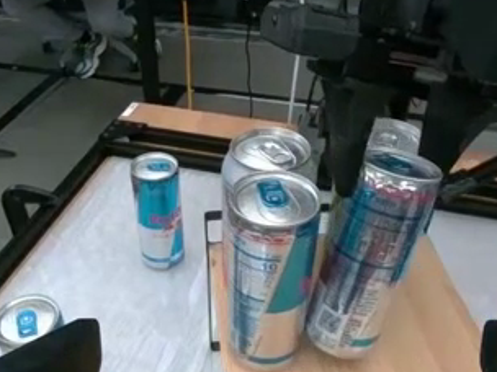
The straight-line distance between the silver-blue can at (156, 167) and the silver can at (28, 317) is 0.227 m.
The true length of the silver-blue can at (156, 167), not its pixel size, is 0.139 m.
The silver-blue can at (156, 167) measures 0.047 m across.
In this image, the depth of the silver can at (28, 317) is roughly 0.419 m.
